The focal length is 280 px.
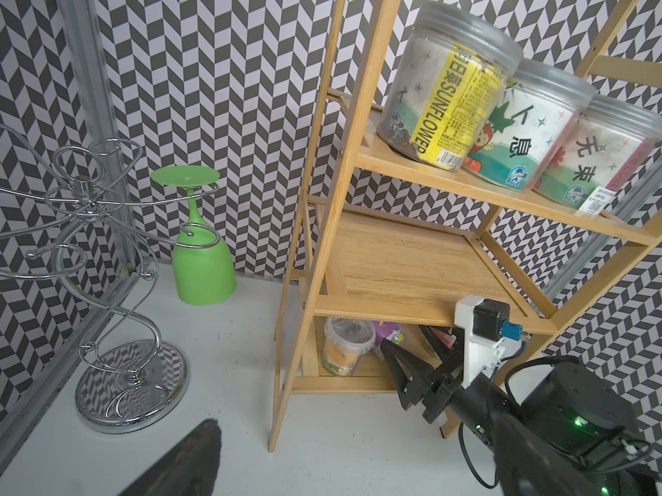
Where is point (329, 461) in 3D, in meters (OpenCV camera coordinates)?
(-0.002, 0.336, 0.445)

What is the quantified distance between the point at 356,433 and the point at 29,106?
68.7 cm

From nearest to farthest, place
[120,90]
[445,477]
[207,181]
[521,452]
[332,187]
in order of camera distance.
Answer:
[521,452] < [332,187] < [207,181] < [445,477] < [120,90]

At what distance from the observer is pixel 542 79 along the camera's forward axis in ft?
0.687

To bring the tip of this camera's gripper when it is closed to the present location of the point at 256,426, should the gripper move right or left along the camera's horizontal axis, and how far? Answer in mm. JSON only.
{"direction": "left", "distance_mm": 130}

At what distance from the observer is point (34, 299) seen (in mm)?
455

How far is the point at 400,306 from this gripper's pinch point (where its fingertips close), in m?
0.216

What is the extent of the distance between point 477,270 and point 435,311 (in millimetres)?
149

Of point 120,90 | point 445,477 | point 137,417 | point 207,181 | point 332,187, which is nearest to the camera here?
point 332,187

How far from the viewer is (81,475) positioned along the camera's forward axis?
1.217 ft

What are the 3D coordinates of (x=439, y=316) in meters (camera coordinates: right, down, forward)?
(0.120, 0.072, 0.298)

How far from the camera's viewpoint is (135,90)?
0.523m

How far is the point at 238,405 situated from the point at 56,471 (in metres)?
0.234

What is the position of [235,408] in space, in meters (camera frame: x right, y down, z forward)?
(-0.165, 0.263, 0.475)

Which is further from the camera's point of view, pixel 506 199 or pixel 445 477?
pixel 445 477

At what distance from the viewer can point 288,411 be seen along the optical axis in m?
0.493

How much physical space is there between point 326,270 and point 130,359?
416 millimetres

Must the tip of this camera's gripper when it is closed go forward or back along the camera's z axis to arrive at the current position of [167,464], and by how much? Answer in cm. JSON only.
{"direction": "back", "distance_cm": 2.3}

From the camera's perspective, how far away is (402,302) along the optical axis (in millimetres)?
300

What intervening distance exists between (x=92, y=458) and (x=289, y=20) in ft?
2.263

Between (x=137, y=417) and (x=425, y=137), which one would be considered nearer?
(x=425, y=137)

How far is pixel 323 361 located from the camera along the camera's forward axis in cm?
38.6

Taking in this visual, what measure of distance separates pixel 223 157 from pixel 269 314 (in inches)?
13.30

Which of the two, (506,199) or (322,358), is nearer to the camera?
(506,199)

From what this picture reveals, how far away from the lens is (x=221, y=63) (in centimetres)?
50.9

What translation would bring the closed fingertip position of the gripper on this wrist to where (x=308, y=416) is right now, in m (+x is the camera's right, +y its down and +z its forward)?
(-0.044, 0.234, 0.402)

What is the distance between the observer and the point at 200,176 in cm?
37.5
